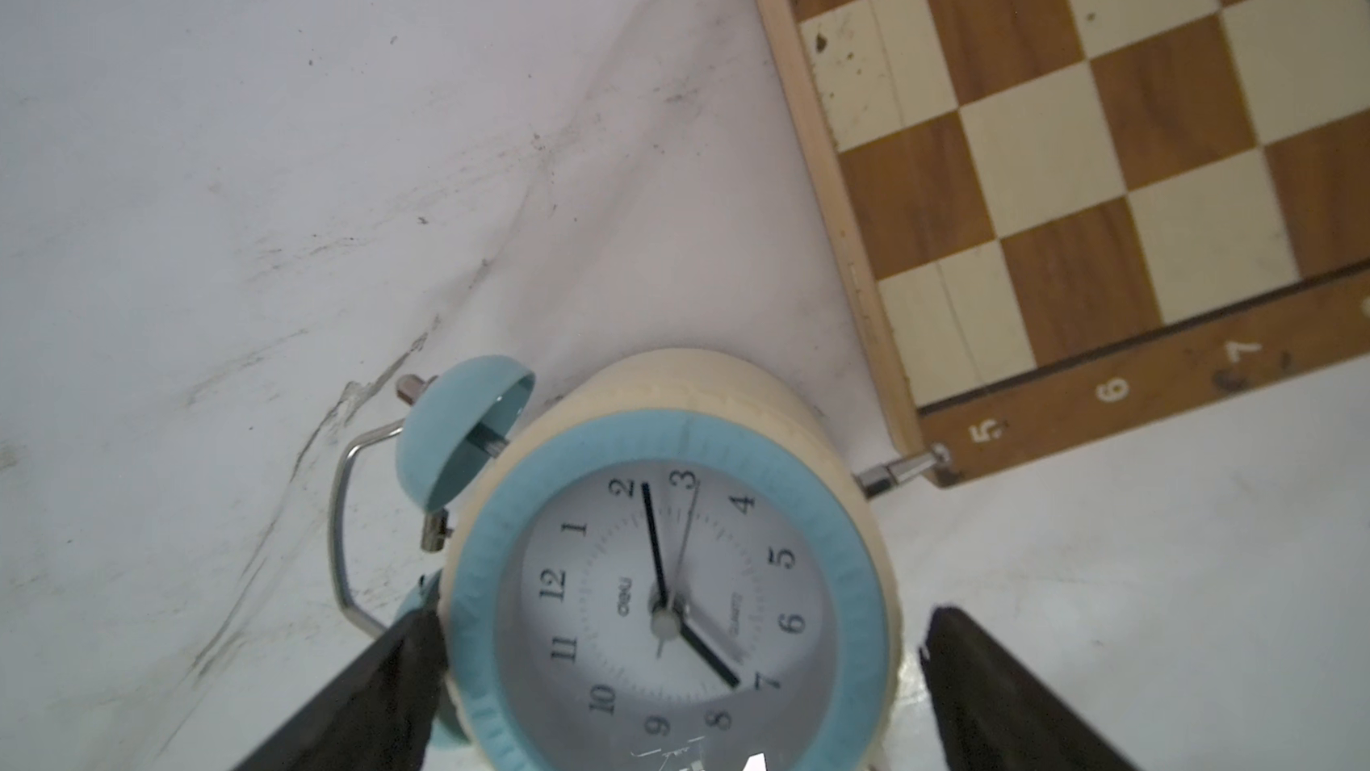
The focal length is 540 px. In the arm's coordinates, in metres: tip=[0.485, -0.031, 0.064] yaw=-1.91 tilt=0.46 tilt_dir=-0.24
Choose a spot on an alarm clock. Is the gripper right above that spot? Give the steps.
Alarm clock: pixel (673, 607)
Spot straight below the gripper: (687, 624)
Offset right in the image ≈ -0.002 m
Offset up in the image ≈ 0.003 m
Image right, in the arm's axes = (cos(yaw), sin(yaw)) = (cos(-1.91), sin(-1.91)) = (-0.333, -0.943)
Image up, in the arm's axes = (-sin(yaw), cos(yaw)) = (0.943, -0.333)
Move = offset right × image right + offset up × image up = -0.002 × (-0.333, -0.943) + 0.003 × (0.943, -0.333) = (0.003, 0.001) m
Target = tip + move = (0.485, -0.031) + (0.003, 0.001) = (0.488, -0.030) m
Length of the move = √(0.003² + 0.001²) = 0.003 m
Lined up (within 0.02 m)? 0.003 < 0.02, so yes
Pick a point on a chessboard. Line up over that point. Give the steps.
Chessboard: pixel (1101, 123)
Spot straight below the gripper: (687, 624)
Offset right in the image ≈ 0.085 m
Offset up in the image ≈ 0.093 m
Image right, in the arm's axes = (cos(yaw), sin(yaw)) = (cos(-1.91), sin(-1.91)) = (-0.333, -0.943)
Image up, in the arm's axes = (-sin(yaw), cos(yaw)) = (0.943, -0.333)
Move = offset right × image right + offset up × image up = 0.085 × (-0.333, -0.943) + 0.093 × (0.943, -0.333) = (0.059, -0.111) m
Target = tip + move = (0.485, -0.031) + (0.059, -0.111) = (0.544, -0.142) m
Length of the move = √(0.059² + (-0.111)²) = 0.126 m
Lined up before the move (within 0.02 m)? 0.126 ≥ 0.02, so no
